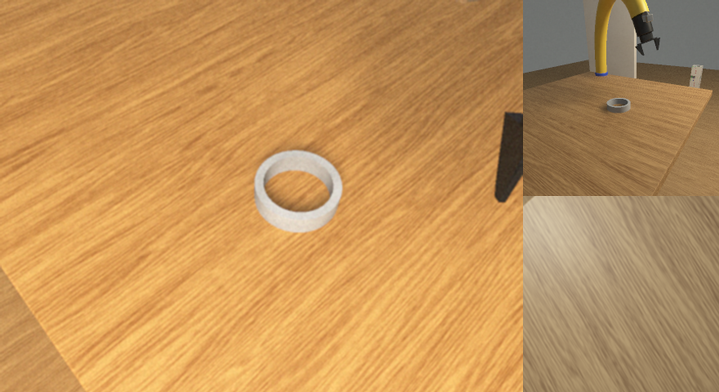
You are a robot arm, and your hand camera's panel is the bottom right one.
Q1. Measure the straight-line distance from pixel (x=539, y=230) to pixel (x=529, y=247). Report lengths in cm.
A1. 2.7cm

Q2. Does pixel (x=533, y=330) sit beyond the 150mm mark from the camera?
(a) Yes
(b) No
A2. (a)

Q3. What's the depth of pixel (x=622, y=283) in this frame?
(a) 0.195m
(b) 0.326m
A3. (b)

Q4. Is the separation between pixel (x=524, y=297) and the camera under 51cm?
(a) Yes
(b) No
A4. (a)

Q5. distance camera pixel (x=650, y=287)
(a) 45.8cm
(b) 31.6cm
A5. (b)

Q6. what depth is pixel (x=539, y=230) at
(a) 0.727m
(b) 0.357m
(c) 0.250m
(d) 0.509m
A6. (b)

